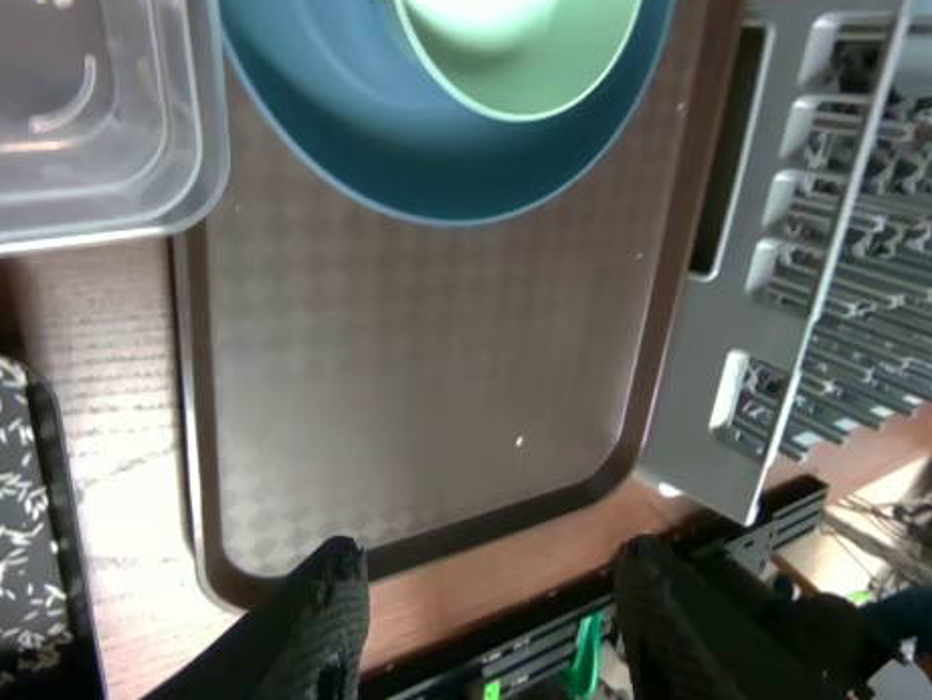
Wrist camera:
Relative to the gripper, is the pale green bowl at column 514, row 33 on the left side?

no

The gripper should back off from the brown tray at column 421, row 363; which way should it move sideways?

right

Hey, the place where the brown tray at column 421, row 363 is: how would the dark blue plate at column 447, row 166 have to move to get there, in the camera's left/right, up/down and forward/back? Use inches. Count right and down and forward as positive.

[-0.7, 3.5, 2.1]

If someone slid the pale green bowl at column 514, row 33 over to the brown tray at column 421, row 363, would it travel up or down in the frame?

down

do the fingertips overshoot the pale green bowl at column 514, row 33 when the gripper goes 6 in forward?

no

